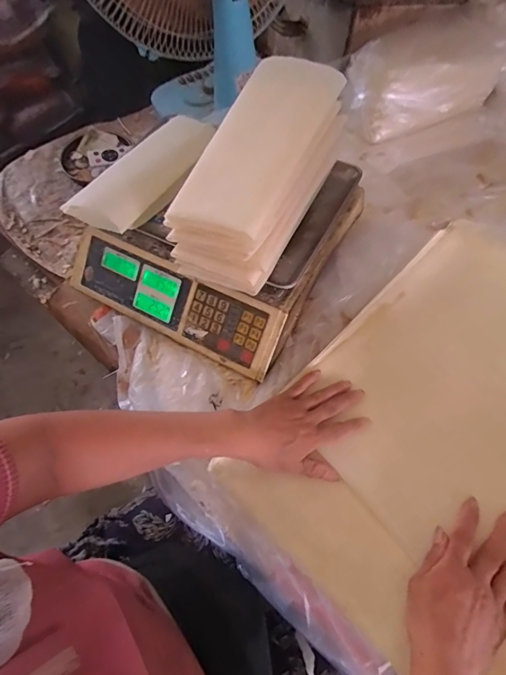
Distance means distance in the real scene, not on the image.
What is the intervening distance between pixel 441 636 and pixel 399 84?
73.6 cm

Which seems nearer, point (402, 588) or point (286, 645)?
point (402, 588)

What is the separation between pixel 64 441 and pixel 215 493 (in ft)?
0.616

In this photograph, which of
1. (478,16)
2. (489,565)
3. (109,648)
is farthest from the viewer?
(478,16)

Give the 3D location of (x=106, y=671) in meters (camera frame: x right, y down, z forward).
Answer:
(-0.102, 0.234, 0.276)

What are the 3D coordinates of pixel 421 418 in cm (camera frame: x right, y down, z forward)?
(20.4, 9.8, 47.8)

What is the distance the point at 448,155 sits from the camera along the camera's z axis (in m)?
0.699

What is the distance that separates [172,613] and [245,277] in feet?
1.146

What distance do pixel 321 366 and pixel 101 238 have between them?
1.171ft

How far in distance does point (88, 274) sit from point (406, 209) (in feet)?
1.651

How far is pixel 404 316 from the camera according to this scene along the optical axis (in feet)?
1.765

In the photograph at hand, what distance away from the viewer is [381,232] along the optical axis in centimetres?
59.4

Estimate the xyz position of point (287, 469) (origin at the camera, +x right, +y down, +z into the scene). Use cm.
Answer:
(3.8, 14.5, 43.3)

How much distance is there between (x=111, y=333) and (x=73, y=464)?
243mm

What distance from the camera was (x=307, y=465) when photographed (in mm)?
444

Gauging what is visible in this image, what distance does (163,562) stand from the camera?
43.8 cm

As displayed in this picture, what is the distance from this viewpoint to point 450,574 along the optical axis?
0.368 m

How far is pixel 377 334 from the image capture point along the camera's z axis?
526 millimetres

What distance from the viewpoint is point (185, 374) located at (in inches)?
20.06

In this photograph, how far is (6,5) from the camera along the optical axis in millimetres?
1144

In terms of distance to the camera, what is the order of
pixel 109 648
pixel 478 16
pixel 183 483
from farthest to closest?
pixel 478 16 → pixel 183 483 → pixel 109 648

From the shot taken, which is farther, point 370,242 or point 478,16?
point 478,16
